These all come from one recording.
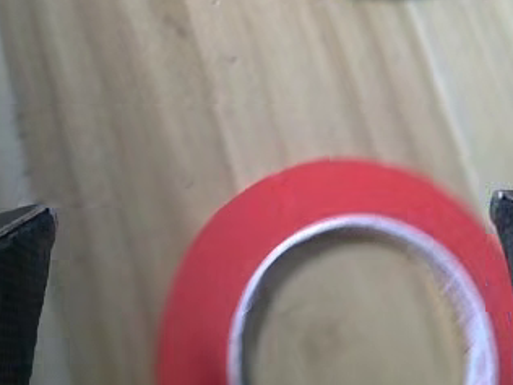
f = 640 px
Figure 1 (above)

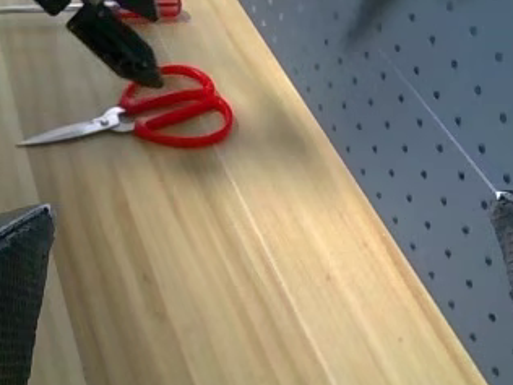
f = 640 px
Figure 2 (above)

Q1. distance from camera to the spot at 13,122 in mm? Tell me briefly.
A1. About 457 millimeters from the camera.

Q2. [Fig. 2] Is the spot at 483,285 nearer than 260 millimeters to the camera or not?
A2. no

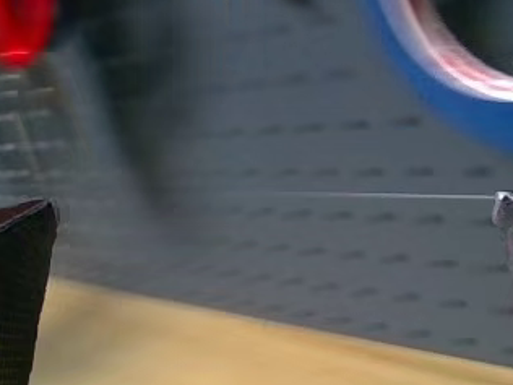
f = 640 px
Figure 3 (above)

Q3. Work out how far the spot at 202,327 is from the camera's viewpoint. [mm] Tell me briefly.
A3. Estimated at 426 millimeters.

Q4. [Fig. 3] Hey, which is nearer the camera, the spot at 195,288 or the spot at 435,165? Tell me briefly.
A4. The nearer one is the spot at 435,165.

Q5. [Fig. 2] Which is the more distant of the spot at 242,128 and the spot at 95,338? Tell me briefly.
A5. the spot at 242,128

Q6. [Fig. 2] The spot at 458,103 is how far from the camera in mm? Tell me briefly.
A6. The spot at 458,103 sits about 388 millimeters away.

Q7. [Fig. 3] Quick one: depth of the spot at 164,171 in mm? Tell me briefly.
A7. The camera is 382 millimeters from the spot at 164,171.

